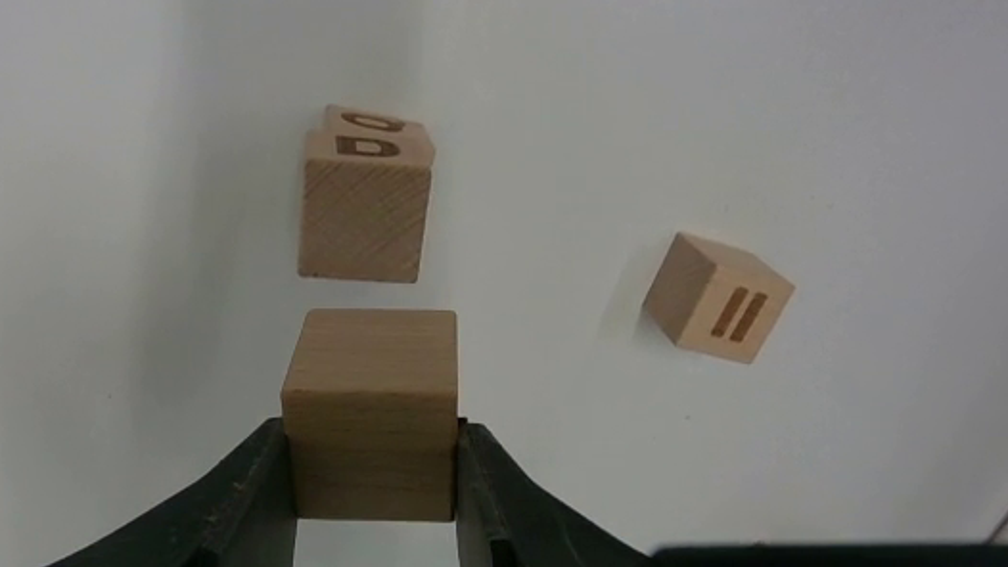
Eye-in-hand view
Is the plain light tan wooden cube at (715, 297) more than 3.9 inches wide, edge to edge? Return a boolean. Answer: False
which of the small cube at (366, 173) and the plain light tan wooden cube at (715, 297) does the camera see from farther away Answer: The plain light tan wooden cube.
